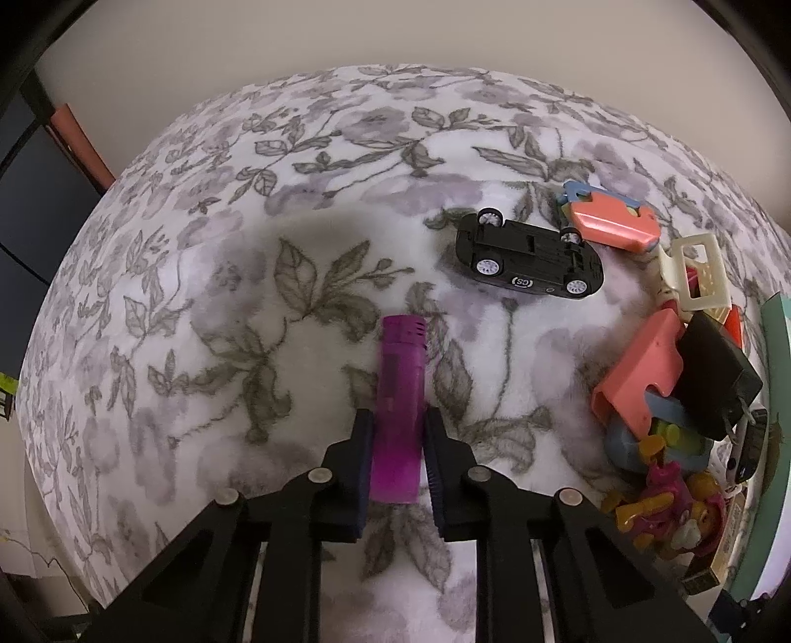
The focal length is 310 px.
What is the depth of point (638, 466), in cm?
9.3
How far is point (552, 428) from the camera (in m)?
0.118
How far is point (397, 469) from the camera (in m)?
0.112
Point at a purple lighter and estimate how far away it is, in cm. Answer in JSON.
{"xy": [402, 369], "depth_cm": 12.7}
